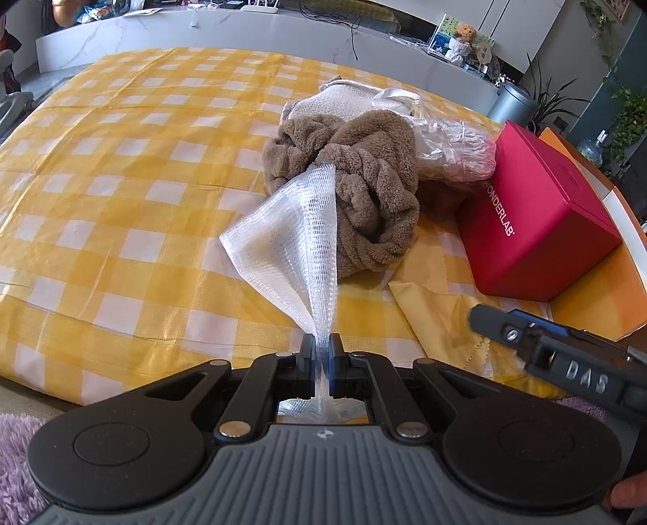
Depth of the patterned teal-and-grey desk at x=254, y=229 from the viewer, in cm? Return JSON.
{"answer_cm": null}

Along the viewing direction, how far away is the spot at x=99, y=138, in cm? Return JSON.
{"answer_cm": 23.2}

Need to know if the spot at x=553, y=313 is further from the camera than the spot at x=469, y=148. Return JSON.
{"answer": true}

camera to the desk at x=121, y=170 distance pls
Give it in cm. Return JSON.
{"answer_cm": 21.7}

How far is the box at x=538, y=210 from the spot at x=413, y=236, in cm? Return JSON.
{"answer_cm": 10.3}

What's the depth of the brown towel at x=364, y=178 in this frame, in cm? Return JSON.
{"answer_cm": 19.0}

